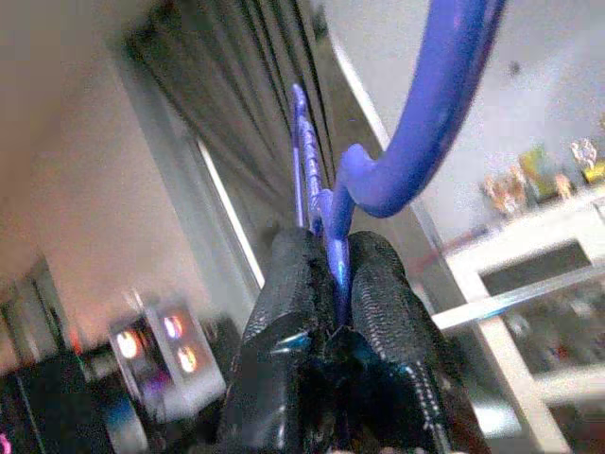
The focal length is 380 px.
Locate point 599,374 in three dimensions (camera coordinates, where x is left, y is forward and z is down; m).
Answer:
(-0.686, 0.866, 0.341)

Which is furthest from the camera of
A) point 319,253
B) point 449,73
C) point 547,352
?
point 547,352

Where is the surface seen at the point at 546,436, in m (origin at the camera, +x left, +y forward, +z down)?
(-0.597, 0.916, 0.512)

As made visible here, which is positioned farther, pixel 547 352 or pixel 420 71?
pixel 547 352

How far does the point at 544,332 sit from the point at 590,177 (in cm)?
47.1

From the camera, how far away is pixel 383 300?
2.58 inches

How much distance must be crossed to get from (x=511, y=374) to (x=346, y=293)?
108.7cm

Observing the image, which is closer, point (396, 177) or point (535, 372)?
point (396, 177)

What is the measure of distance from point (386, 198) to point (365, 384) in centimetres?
3.1

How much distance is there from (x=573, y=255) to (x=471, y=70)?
1004mm

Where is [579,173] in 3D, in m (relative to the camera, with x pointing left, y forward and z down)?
(-0.795, 1.071, -0.145)

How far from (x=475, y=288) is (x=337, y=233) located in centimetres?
99.9

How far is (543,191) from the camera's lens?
1.15 meters

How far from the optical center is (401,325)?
0.202ft

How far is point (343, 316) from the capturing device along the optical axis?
0.234 ft

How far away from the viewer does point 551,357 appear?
0.92 m

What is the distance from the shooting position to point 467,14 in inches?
2.19

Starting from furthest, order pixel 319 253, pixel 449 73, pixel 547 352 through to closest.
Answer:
pixel 547 352
pixel 319 253
pixel 449 73

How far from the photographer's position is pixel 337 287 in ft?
0.24

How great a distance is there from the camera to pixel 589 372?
87.8 centimetres

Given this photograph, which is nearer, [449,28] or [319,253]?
[449,28]

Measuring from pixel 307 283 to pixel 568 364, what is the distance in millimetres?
1099

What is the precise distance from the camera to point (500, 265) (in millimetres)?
939
